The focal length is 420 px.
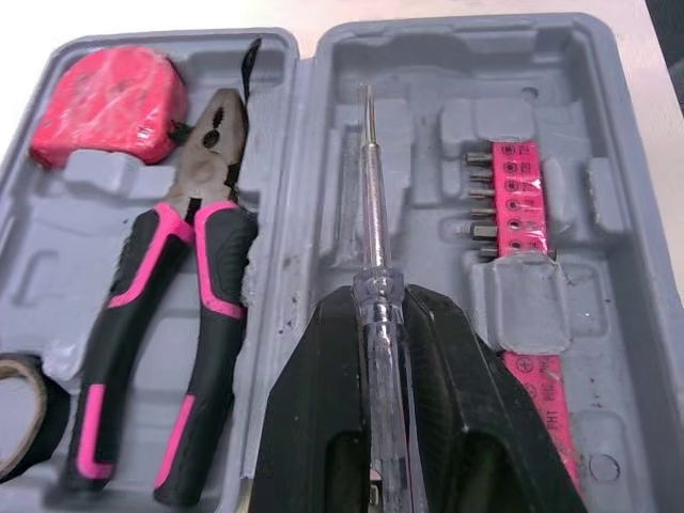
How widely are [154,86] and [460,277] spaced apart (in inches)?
5.94

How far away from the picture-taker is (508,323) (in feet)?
0.427

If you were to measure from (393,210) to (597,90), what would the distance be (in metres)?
0.093

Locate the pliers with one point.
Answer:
[216, 333]

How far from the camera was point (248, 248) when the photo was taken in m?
0.150

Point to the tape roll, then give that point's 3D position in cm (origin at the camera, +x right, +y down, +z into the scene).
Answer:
(22,412), at (-10.8, 5.2, 14.1)

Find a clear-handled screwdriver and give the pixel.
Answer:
(368, 192)

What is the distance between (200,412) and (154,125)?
0.118 metres

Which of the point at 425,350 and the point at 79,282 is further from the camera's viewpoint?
the point at 79,282

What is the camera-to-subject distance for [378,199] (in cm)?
11.1

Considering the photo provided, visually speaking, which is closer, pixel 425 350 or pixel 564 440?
pixel 425 350

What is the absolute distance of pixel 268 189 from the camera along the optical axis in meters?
0.159

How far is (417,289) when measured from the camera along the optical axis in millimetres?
94

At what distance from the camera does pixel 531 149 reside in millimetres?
153

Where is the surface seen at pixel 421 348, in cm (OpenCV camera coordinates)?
(1.4, 1.6, 7.6)

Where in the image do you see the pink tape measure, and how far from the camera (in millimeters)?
[108, 100], 181 millimeters

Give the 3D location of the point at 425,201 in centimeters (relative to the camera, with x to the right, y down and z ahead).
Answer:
(3.1, -2.1, 15.7)

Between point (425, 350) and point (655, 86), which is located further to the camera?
point (655, 86)

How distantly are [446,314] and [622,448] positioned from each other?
9.3 cm

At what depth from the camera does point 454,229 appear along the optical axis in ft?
0.501

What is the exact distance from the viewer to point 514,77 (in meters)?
0.179
